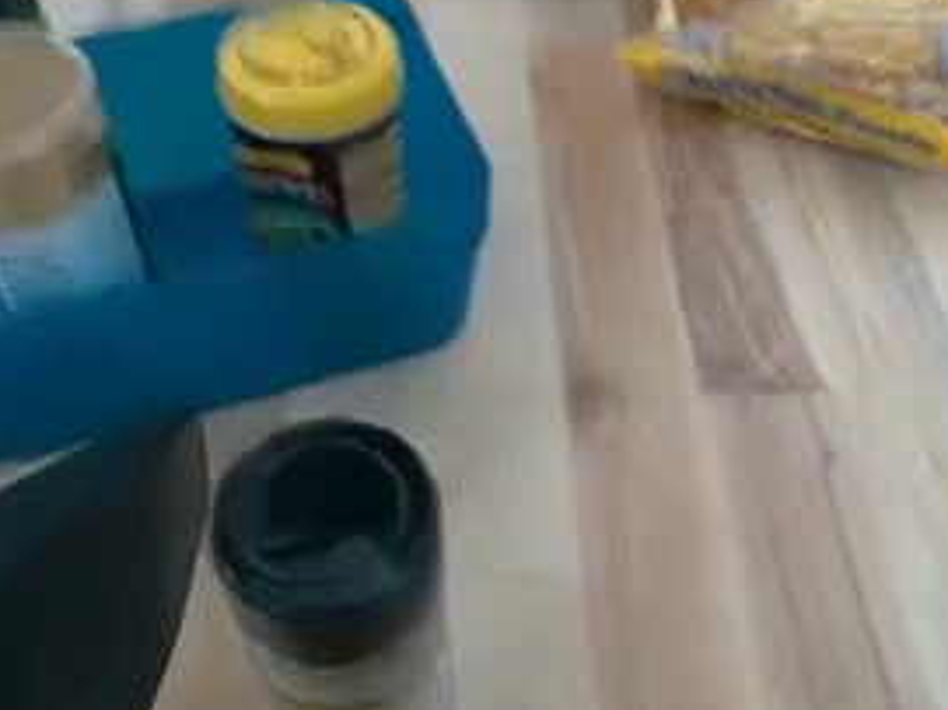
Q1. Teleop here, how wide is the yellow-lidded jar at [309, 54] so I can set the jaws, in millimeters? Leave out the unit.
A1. 46

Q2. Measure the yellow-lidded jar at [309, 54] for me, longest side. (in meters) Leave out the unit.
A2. 0.066

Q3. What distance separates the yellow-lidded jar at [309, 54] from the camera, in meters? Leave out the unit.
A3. 0.301

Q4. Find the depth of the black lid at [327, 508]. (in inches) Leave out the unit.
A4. 8.5

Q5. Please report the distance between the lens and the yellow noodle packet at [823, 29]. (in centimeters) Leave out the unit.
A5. 42.4

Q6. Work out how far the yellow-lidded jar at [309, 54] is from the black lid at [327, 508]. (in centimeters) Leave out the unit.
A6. 13.4

